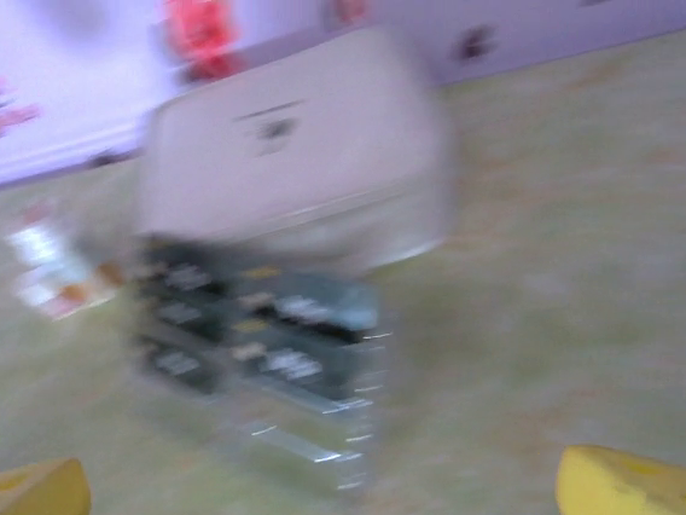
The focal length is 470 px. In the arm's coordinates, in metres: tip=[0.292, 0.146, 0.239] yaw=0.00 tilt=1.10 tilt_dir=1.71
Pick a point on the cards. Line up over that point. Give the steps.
Cards: at (260, 327)
Going straight down, the gripper lands: below the image
Offset right in the image ≈ -0.075 m
Offset up in the image ≈ 0.133 m
Image right, in the arm's axes = (cos(yaw), sin(yaw)) = (cos(0.00), sin(0.00)) = (1.000, 0.000)
Image up, in the arm's axes = (-sin(yaw), cos(yaw)) = (0.000, 1.000)
Move = offset right × image right + offset up × image up = -0.075 × (1.000, 0.000) + 0.133 × (0.000, 1.000) = (-0.075, 0.133) m
Target = tip + move = (0.292, 0.146) + (-0.075, 0.133) = (0.217, 0.279) m
Distance to move = √((-0.075)² + 0.133²) = 0.153 m
Lined up to begin with (within 0.02 m)? 0.153 ≥ 0.02, so no
